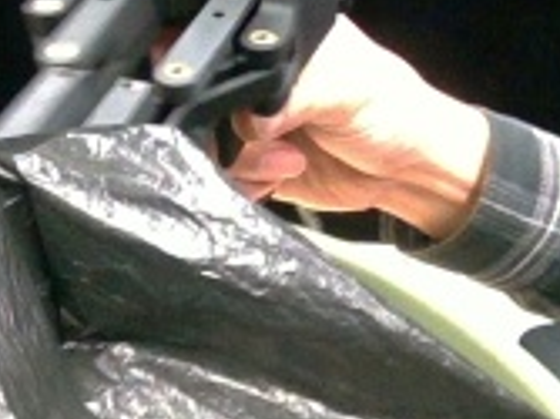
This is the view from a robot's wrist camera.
1. Okay, point column 236, row 8 versus point column 467, row 169: which one's closer to the camera?
point column 236, row 8
2. What's the depth of point column 457, row 179 in this frame? Give it in centimeters. No need to be exact.
30
3. which is deeper point column 202, row 55 or point column 400, row 189
point column 400, row 189
4. I'm trying to tell which is farther from the camera, point column 216, row 11 or point column 548, row 216.
point column 548, row 216
